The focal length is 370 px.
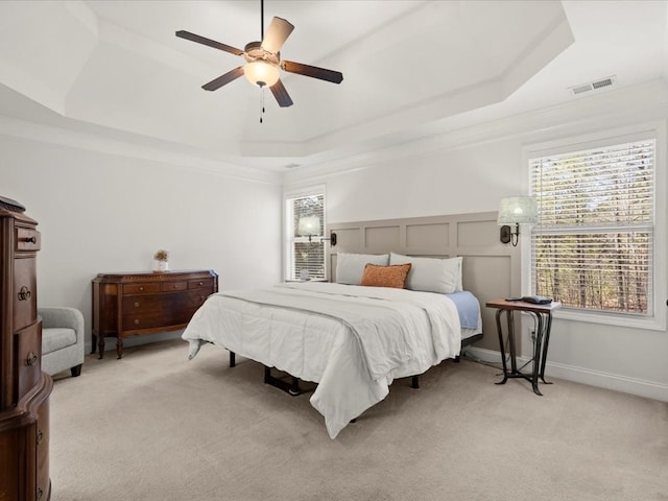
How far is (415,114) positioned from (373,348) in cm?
271

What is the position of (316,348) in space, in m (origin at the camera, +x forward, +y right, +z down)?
(2.57, -0.12, 0.68)

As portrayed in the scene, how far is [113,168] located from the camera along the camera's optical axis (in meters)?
4.50

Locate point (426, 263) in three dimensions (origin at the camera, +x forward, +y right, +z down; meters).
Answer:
(4.00, 1.00, 0.14)

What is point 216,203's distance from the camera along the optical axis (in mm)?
5527

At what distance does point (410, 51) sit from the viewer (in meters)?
3.42

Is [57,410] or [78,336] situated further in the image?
[78,336]

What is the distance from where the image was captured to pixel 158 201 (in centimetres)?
490

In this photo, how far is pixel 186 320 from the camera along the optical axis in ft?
15.0

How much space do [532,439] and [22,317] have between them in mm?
2762

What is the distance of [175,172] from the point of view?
5.07 meters

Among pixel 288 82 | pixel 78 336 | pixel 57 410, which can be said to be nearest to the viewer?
pixel 57 410

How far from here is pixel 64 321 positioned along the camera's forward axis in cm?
347

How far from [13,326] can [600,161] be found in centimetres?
421

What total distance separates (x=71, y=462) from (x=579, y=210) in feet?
14.1

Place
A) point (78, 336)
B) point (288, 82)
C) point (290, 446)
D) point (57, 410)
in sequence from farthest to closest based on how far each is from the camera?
point (288, 82) > point (78, 336) > point (57, 410) > point (290, 446)

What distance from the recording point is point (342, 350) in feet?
7.72

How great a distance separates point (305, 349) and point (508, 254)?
2.43m

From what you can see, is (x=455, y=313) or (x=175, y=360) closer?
(x=455, y=313)

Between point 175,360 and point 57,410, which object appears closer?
point 57,410

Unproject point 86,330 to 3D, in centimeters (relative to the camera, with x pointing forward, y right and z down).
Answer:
(434, -292, 94)

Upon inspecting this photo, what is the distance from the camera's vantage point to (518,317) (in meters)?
3.77

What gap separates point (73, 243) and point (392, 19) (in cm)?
411
